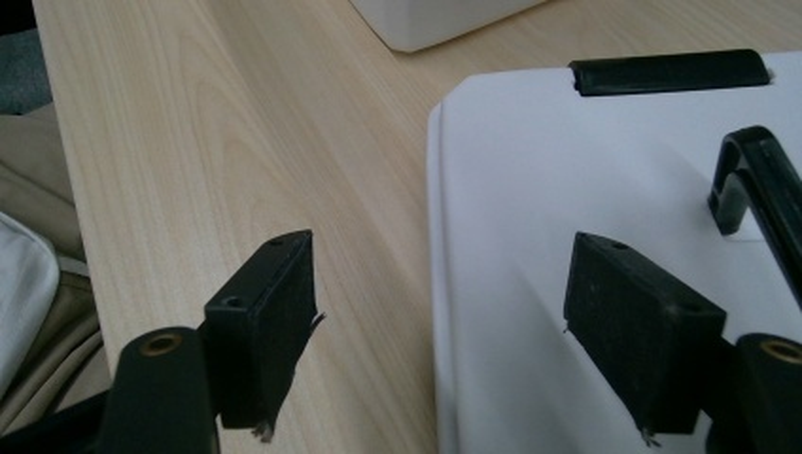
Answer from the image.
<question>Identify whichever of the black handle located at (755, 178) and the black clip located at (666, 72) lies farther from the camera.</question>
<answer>The black clip is further.</answer>
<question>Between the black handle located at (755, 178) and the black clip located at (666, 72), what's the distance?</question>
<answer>Roughly 7.9 centimeters.</answer>
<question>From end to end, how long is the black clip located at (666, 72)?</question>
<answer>close to 6.8 centimeters</answer>
